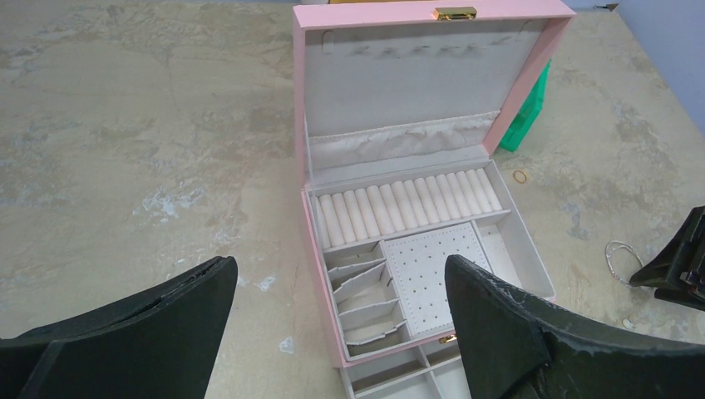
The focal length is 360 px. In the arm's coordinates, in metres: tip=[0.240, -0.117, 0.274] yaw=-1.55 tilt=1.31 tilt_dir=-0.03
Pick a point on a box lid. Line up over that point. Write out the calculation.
Box lid: at (415, 83)
Where the gripper would land: (304, 337)
Gap right in the image: about 0.076 m
Gap up in the image: about 0.193 m
Image right, in the arm's axes = (cos(yaw), sin(yaw)) = (cos(-1.55), sin(-1.55)) = (0.021, -1.000)
Image up, in the arm's axes = (-sin(yaw), cos(yaw)) = (1.000, 0.021)
Move = gap right * image right + gap up * image up = 0.076 * (0.021, -1.000) + 0.193 * (1.000, 0.021) = (0.195, -0.072) m
New position = tip + move = (0.240, -0.117) + (0.195, -0.072) = (0.435, -0.189) m
Distance to move = sqrt(0.195^2 + (-0.072)^2) = 0.208 m
Lined up before the move (within 0.02 m)? 0.208 >= 0.02, so no
